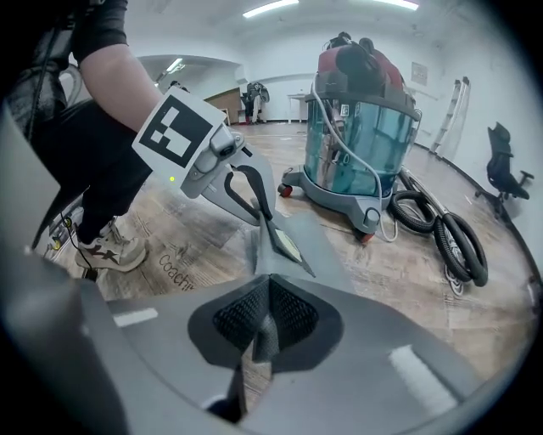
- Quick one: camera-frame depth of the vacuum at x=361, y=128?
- 0.213 m
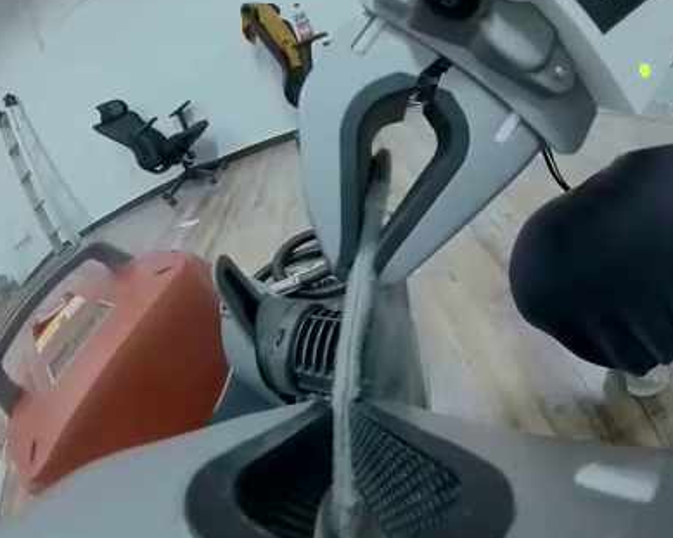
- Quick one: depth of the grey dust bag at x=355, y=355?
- 0.122 m
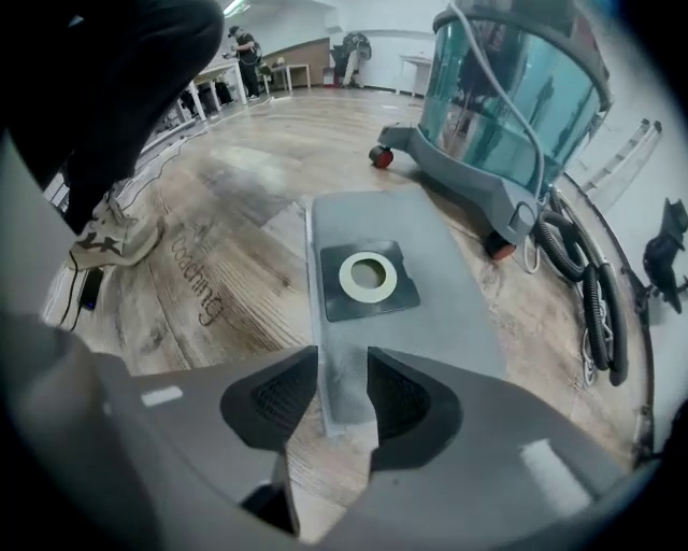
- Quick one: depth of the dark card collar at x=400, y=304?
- 0.178 m
